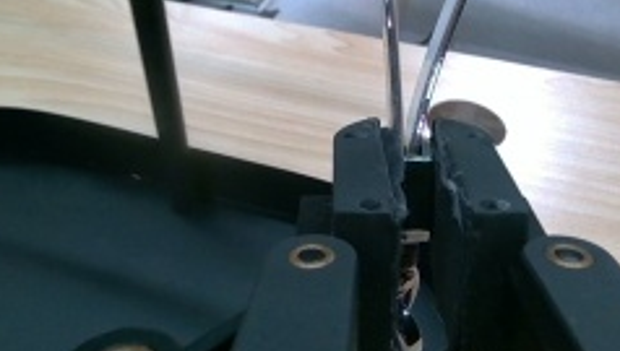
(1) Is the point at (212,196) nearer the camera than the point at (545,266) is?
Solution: no
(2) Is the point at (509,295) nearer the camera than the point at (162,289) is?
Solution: yes
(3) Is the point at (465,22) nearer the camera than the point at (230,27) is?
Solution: no
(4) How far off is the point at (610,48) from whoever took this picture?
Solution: 67.6 inches
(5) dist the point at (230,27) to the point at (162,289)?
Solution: 8.9 inches
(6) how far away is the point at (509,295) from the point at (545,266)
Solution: 0.4 inches
